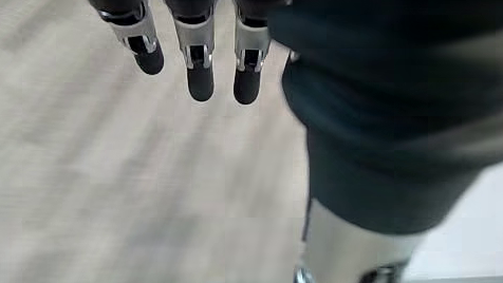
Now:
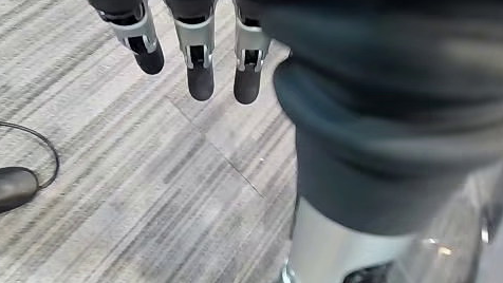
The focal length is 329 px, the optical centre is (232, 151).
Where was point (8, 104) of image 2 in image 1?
out of view
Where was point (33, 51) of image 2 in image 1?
out of view
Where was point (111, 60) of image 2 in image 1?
out of view
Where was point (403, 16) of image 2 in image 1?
on the gripper
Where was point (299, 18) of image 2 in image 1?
on the gripper
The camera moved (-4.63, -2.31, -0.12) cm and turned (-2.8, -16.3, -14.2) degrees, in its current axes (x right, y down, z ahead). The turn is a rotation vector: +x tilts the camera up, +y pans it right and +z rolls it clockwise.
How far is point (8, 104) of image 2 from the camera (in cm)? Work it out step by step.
Same point in image 1: out of view, so can't triangulate
Depth ~ 54.3 cm
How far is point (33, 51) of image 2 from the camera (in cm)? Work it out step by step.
Same point in image 1: out of view, so can't triangulate
Depth ~ 56.7 cm
